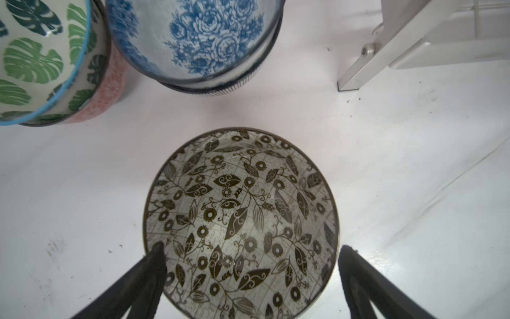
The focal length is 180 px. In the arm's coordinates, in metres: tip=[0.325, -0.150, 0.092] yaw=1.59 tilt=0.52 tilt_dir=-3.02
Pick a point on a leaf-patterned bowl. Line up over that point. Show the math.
Leaf-patterned bowl: at (241, 215)
Going straight down, the gripper lands at: (256, 226)
Gap right in the image: about -0.012 m
Gap up in the image: about 0.007 m
Image right, in the arm's axes = (cos(yaw), sin(yaw)) = (cos(1.59), sin(1.59)) = (-0.019, 1.000)
Image up, in the arm's axes = (-sin(yaw), cos(yaw)) = (-1.000, -0.019)
Move = gap right * image right + gap up * image up = -0.012 * (-0.019, 1.000) + 0.007 * (-1.000, -0.019) = (-0.007, -0.012) m
New position = tip + move = (0.325, -0.150) + (-0.007, -0.012) = (0.318, -0.162) m
Distance to move = sqrt((-0.007)^2 + (-0.012)^2) = 0.014 m
Lined up before the move (within 0.02 m)? 0.014 < 0.02, so yes
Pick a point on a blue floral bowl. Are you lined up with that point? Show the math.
Blue floral bowl: at (185, 41)
Going straight down, the gripper lands at: (256, 226)
Gap right in the image: about -0.059 m
Gap up in the image: about 0.143 m
Image right, in the arm's axes = (cos(yaw), sin(yaw)) = (cos(1.59), sin(1.59)) = (-0.019, 1.000)
Image up, in the arm's axes = (-sin(yaw), cos(yaw)) = (-1.000, -0.019)
Move = gap right * image right + gap up * image up = -0.059 * (-0.019, 1.000) + 0.143 * (-1.000, -0.019) = (-0.142, -0.062) m
New position = tip + move = (0.325, -0.150) + (-0.142, -0.062) = (0.183, -0.212) m
Distance to move = sqrt((-0.142)^2 + (-0.062)^2) = 0.155 m
Lined up (within 0.02 m)? 0.155 >= 0.02, so no
